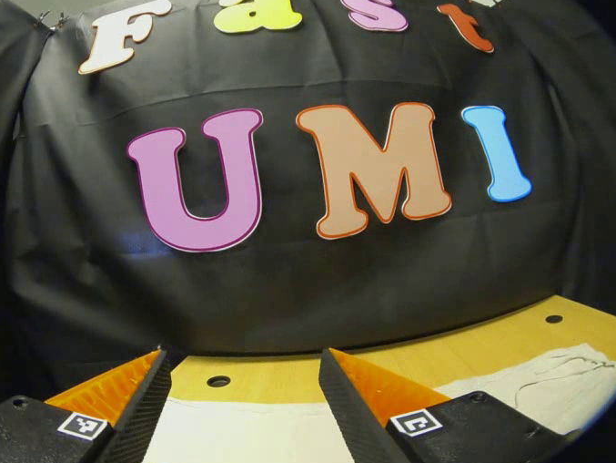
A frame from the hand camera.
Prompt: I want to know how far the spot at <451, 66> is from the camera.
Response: 0.587 meters

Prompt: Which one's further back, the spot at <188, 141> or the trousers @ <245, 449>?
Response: The spot at <188, 141>

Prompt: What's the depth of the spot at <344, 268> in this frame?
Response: 0.591 meters

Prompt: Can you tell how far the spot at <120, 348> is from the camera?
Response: 0.562 meters

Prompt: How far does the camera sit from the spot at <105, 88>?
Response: 0.478 meters

